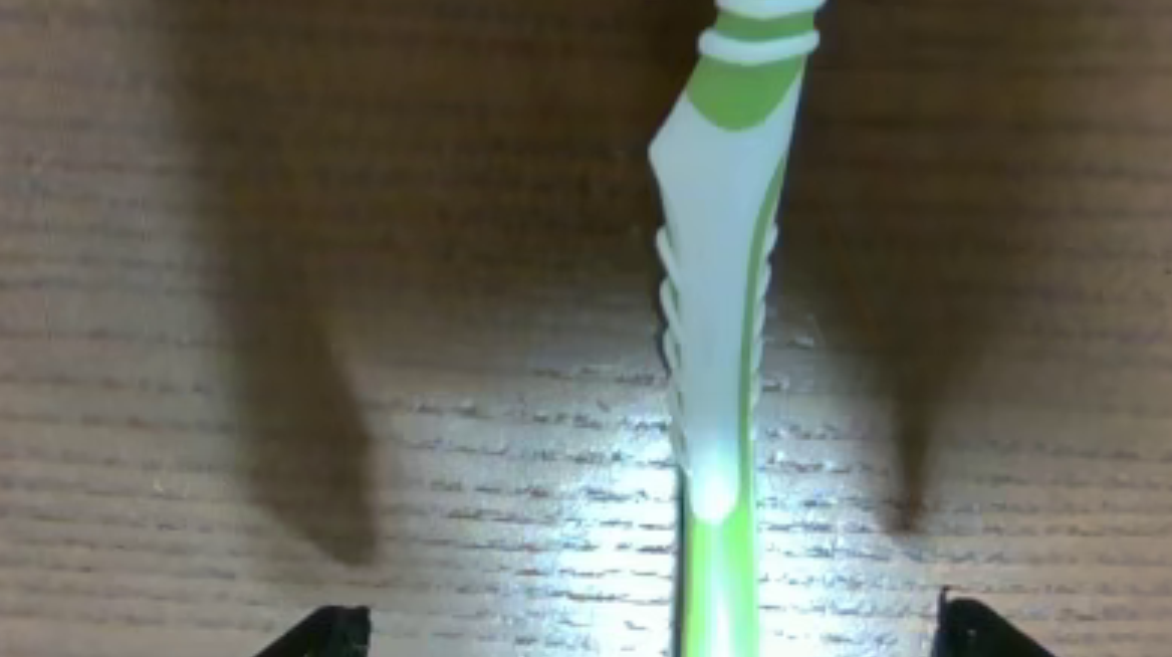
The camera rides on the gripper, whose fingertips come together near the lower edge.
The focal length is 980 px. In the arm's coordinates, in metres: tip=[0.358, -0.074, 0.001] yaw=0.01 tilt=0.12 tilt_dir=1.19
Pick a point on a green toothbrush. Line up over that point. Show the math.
Green toothbrush: at (718, 155)
Spot straight below the gripper: (617, 576)
Gap right in the picture: about 0.007 m
Gap up in the picture: about 0.049 m
Picture right, in the arm's axes = (cos(yaw), sin(yaw)) = (cos(0.01), sin(0.01)) = (1.000, 0.010)
Picture up, in the arm's axes = (-sin(yaw), cos(yaw)) = (-0.010, 1.000)
Move = gap right * picture right + gap up * picture up = 0.007 * (1.000, 0.010) + 0.049 * (-0.010, 1.000) = (0.007, 0.049) m
Target = tip + move = (0.358, -0.074) + (0.007, 0.049) = (0.365, -0.025) m
Distance to move = sqrt(0.007^2 + 0.049^2) = 0.049 m
Lined up already (within 0.02 m)? 0.049 >= 0.02, so no
